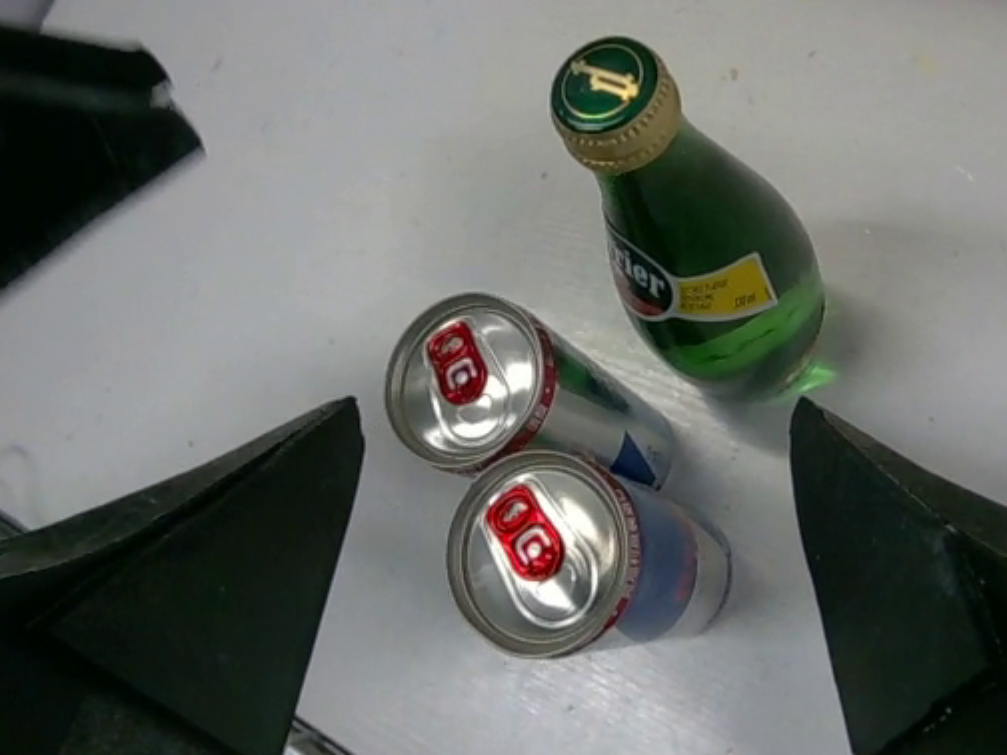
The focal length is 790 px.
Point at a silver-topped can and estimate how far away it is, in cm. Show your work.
Position in the image: (568, 558)
Endpoints: (589, 462), (589, 648)
Size in pixels = 648 − 462 = 186 px
Actual size ≈ 4.5 cm
Distance = focal length × actual size / size in pixels = 790 × 4.5 / 186 = 19.1 cm
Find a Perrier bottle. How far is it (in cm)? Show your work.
Position in the image: (714, 268)
Endpoints: (614, 276), (746, 166)
Size in pixels = √((746 − 614)² + (276 − 166)²) = 172 px
Actual size ≈ 4.9 cm
Distance = focal length × actual size / size in pixels = 790 × 4.9 / 172 = 22.5 cm
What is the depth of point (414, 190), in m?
0.426
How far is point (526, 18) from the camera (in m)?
0.435
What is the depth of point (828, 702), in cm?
28.2
